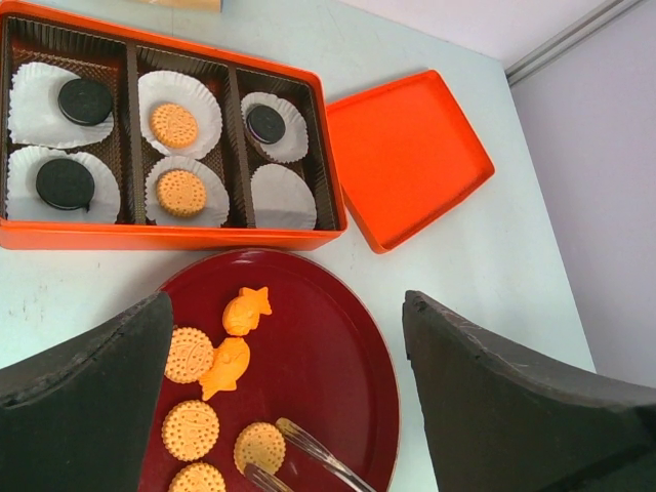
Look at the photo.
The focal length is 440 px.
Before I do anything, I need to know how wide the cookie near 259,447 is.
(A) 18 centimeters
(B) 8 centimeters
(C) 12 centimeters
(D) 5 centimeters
(D) 5 centimeters

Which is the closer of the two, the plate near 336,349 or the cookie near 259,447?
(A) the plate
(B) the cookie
(B) the cookie

